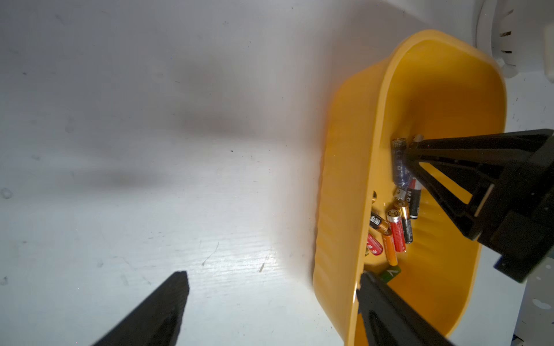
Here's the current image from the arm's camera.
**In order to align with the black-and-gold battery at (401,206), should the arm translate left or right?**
right

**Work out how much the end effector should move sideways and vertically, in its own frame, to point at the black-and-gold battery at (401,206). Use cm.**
right 14.4 centimetres, then down 4.6 centimetres

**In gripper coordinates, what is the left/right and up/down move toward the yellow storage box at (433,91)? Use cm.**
right 16.5 centimetres, then up 6.5 centimetres

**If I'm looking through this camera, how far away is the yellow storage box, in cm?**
approx. 20.0 centimetres

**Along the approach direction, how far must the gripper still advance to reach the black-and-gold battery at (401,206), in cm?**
approx. 11.7 centimetres

